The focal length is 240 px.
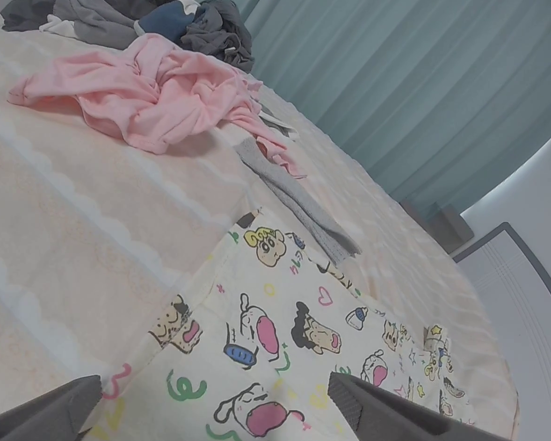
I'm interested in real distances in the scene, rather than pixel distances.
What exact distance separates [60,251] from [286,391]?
0.17m

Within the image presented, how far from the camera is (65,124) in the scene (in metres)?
0.17

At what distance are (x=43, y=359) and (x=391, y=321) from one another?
35.6 cm

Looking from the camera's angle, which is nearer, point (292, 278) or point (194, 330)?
point (194, 330)

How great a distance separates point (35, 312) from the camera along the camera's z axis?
3.00 inches

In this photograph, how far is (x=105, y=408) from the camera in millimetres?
68

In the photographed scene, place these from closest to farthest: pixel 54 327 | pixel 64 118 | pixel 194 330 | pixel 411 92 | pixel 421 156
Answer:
pixel 54 327 → pixel 194 330 → pixel 64 118 → pixel 411 92 → pixel 421 156

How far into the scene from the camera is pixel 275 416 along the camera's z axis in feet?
0.38

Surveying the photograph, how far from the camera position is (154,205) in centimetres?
18.0

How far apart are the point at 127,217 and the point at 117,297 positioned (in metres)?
0.07

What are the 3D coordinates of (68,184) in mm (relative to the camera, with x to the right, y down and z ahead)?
(-146, -33, 136)

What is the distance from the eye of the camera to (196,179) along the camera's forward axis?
23.9 cm

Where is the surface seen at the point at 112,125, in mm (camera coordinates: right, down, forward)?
(-144, -95, 188)

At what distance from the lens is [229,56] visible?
465 mm

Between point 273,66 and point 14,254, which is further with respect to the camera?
point 273,66

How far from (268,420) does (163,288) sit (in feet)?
0.34

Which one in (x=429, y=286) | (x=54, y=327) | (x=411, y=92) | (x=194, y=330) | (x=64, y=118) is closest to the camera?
(x=54, y=327)

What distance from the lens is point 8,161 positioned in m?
0.11

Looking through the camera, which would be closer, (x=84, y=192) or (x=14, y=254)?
(x=14, y=254)

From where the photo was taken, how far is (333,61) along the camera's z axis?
1204 mm

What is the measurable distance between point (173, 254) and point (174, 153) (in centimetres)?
13.3

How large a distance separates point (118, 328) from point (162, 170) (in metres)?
0.15

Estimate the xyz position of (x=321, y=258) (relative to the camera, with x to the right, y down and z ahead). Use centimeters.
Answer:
(5.3, 4.2, 27.6)
